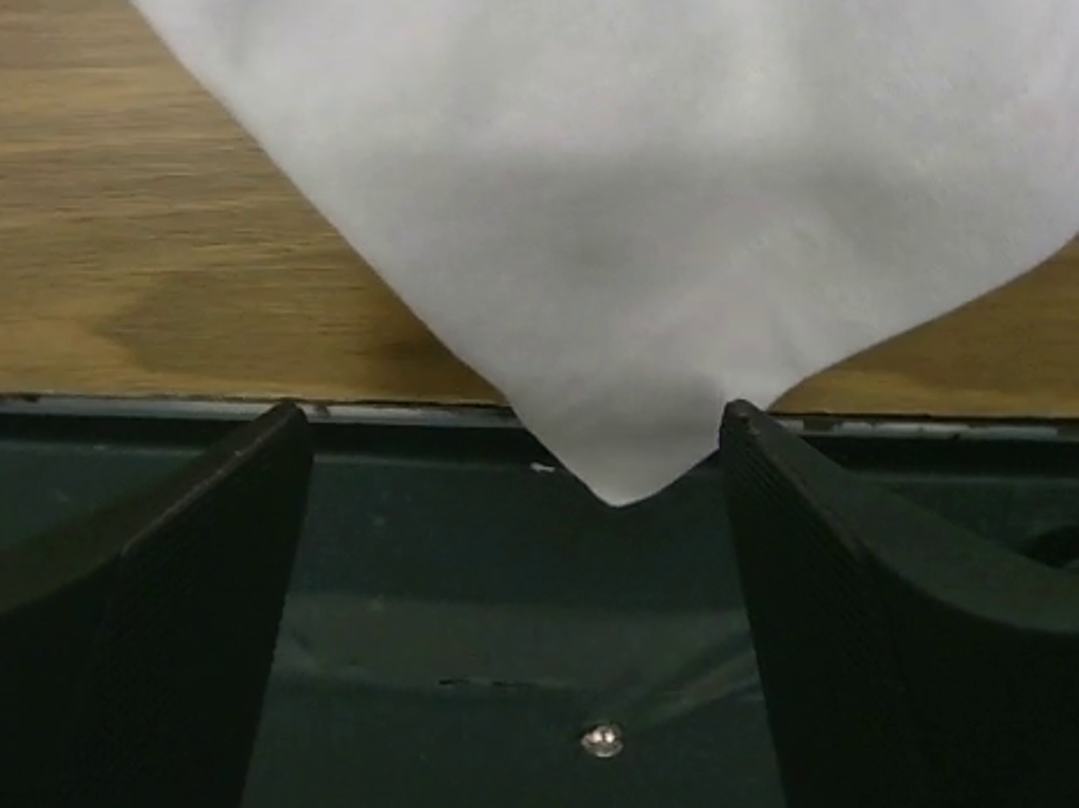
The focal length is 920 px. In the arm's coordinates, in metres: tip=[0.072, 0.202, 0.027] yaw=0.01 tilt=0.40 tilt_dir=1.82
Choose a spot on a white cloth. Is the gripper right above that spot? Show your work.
White cloth: pixel (694, 61)
Where the gripper would land: (522, 376)
Error right in the image ~ 0.028 m
Error up in the image ~ 0.055 m
Image right, in the arm's axes = (cos(yaw), sin(yaw)) = (cos(0.01), sin(0.01)) = (1.000, 0.010)
Image up, in the arm's axes = (-sin(yaw), cos(yaw)) = (-0.010, 1.000)
Move = error right * image right + error up * image up = 0.028 * (1.000, 0.010) + 0.055 * (-0.010, 1.000) = (0.027, 0.055) m
Goal = tip + move = (0.072, 0.202) + (0.027, 0.055) = (0.099, 0.257) m
Length of the move = sqrt(0.027**2 + 0.055**2) = 0.061 m
Lined up (within 0.02 m)? 0.061 >= 0.02, so no
